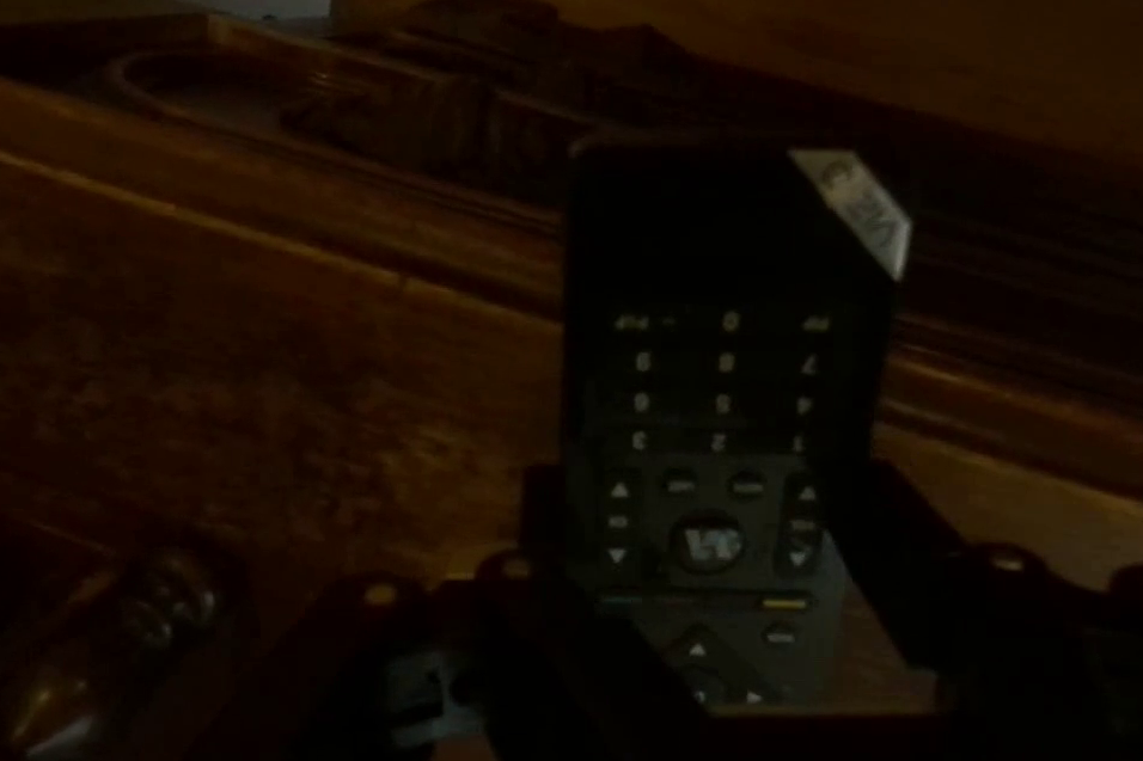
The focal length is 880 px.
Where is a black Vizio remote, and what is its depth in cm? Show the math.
Position in the image: (734, 241)
Opposite edges: (562, 417), (869, 431)
Size in pixels = sqrt((869 - 562)**2 + (431 - 417)**2) = 307 px
Actual size ~ 5.3 cm
Depth = focal length * actual size / size in pixels = 880 * 5.3 / 307 = 15.2 cm
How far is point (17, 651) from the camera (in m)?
0.18
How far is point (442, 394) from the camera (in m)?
0.19
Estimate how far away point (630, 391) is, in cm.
14.9
